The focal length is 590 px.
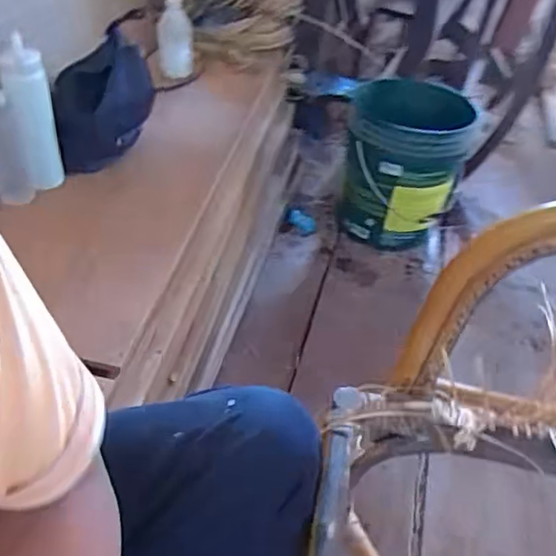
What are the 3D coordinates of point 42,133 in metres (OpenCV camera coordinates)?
(-0.376, -0.230, 0.952)

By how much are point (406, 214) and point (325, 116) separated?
17.78 inches

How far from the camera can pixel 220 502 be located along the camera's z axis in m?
0.503

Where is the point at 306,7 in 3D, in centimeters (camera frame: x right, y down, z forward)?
(6.5, -63.8, 145.7)

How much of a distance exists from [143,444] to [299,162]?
4.258 ft

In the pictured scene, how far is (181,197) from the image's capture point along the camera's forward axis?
41.93 inches

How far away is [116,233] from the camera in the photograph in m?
0.962

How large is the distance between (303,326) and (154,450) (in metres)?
0.933

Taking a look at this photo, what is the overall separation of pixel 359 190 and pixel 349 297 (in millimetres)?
266

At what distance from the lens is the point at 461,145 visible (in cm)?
135.9

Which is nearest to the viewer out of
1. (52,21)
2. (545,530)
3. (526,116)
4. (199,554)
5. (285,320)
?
(199,554)

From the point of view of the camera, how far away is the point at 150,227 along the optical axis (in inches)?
38.82

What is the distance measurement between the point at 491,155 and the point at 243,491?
5.059 ft

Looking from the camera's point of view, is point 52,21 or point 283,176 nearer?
point 52,21

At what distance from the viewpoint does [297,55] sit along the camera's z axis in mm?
1550

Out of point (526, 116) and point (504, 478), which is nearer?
point (504, 478)

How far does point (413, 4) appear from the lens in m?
1.963

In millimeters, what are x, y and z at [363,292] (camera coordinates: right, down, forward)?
(198, 36, 1391)

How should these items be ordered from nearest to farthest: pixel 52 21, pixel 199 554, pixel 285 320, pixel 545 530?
1. pixel 199 554
2. pixel 545 530
3. pixel 52 21
4. pixel 285 320

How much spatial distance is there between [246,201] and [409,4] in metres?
1.122

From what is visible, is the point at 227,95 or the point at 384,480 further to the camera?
the point at 227,95

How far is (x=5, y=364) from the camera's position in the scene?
9.99 inches

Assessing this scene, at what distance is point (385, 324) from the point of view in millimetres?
1349
